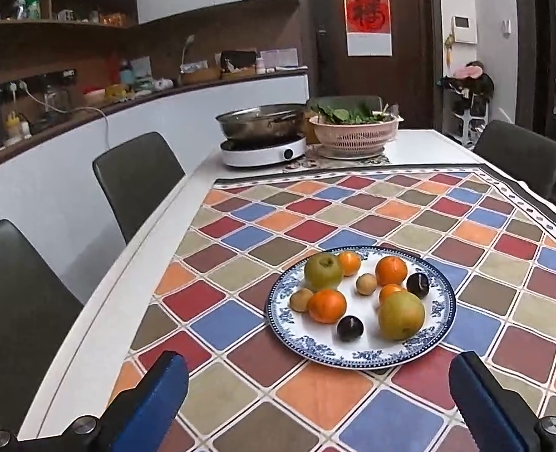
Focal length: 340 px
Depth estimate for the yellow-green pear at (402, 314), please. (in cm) The camera is 30.6 centimetres from the yellow-green pear at (402, 314).
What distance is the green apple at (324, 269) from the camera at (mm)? It's about 388 millimetres away.
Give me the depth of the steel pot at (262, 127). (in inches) It's about 34.2 inches away.
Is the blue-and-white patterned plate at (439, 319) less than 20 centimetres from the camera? Nope.
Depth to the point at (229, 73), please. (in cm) The camera is 202.1 centimetres from the point at (229, 73).
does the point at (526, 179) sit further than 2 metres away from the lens Nope.
